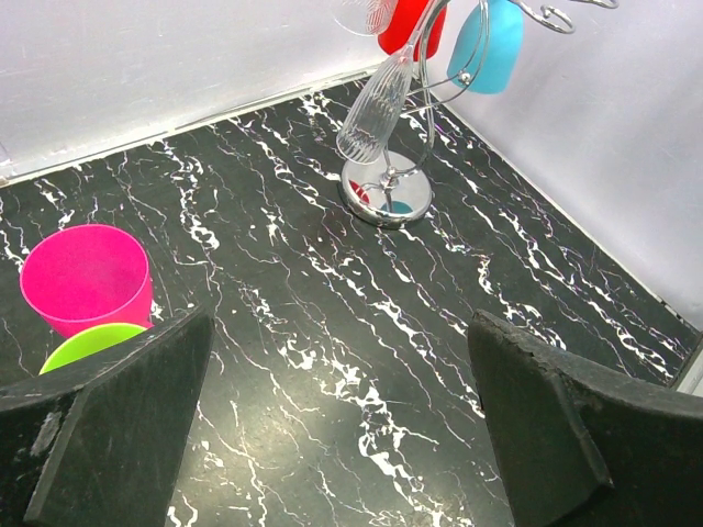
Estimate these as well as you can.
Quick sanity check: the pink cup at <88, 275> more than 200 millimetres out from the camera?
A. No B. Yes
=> B
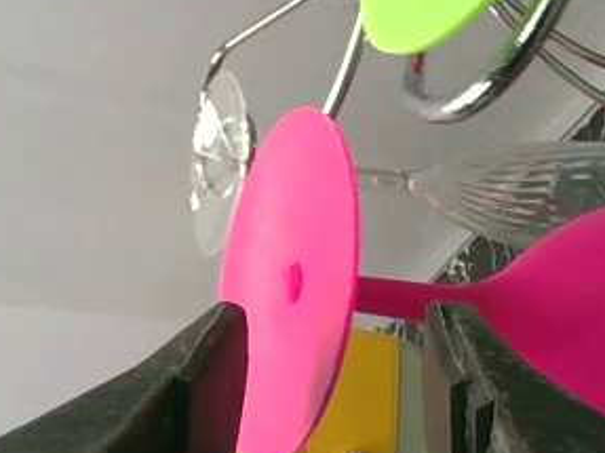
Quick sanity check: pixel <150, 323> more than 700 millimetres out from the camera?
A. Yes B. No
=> A
